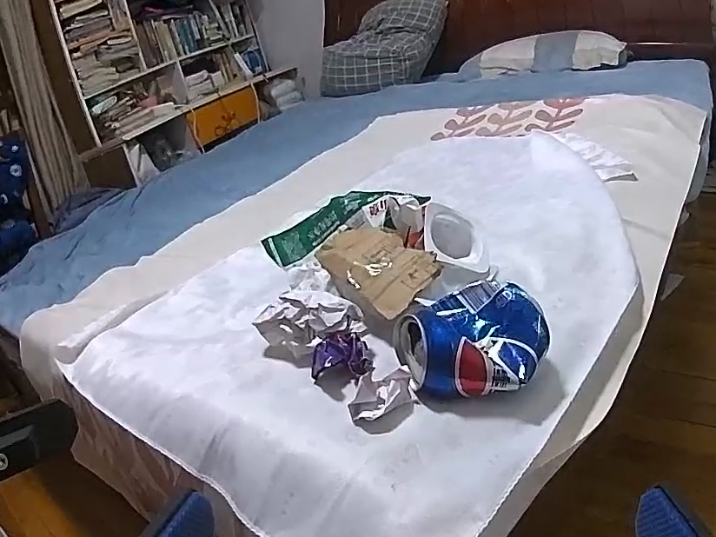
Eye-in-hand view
the on-screen vertical direction for getting the crushed blue can near (x=480, y=339) to the white textured cloth near (x=374, y=515) is down
For it to be horizontally centred in the picture, the crushed blue can near (x=480, y=339) would have to travel to the left.
